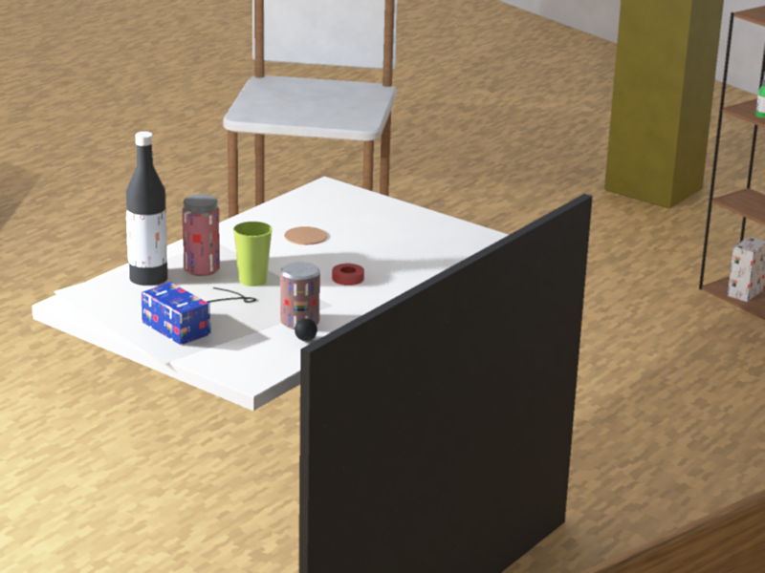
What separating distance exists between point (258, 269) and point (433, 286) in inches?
16.80

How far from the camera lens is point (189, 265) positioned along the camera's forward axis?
3.47 metres

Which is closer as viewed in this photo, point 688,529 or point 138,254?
point 688,529

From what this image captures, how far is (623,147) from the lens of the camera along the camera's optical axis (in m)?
5.56

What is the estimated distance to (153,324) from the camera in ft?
10.67

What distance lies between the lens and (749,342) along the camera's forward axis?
4711mm

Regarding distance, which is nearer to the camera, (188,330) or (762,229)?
(188,330)

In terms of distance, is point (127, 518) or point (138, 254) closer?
point (138, 254)

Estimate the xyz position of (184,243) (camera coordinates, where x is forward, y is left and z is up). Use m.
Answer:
(3.459, 0.391, 0.086)

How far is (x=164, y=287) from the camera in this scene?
3.27m

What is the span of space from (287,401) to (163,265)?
0.99m

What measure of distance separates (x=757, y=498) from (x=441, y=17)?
5.17m

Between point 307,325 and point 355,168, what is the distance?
261.2cm

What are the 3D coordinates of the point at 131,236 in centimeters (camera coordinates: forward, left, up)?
(339.3, 48.5, 9.7)

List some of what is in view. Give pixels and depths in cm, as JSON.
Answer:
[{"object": "bottle", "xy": [146, 219], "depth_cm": 336.6}]

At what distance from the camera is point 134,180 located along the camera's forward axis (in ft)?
11.00

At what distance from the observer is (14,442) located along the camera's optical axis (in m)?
4.13

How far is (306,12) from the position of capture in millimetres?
5071
